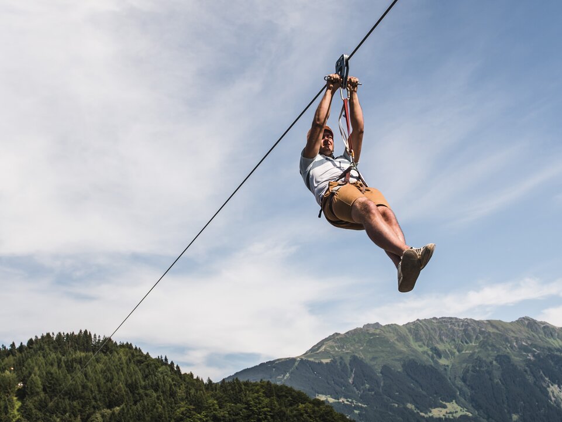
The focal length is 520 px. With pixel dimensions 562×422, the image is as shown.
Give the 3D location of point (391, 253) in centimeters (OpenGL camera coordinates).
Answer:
(117, -45, -555)

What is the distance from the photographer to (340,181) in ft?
20.3

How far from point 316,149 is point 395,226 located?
149 cm

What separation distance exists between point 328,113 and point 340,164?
2.44ft

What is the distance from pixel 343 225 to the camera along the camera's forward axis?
629cm

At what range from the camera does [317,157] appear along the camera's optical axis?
6.62 meters

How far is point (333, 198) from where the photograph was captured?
6012mm

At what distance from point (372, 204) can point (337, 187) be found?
655mm

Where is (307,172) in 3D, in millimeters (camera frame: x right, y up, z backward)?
(339, 486, -6598)

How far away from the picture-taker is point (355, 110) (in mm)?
6656

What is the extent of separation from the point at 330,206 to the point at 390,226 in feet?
2.79

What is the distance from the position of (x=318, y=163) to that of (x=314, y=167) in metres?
0.07

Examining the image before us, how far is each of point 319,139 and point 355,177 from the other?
0.63 m

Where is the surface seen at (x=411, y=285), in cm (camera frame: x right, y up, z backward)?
(128, -73, -512)

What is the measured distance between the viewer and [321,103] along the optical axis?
6.16 m

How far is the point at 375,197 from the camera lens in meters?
5.85

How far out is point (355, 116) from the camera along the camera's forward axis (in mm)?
6684

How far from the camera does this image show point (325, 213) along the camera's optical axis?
6.30 metres
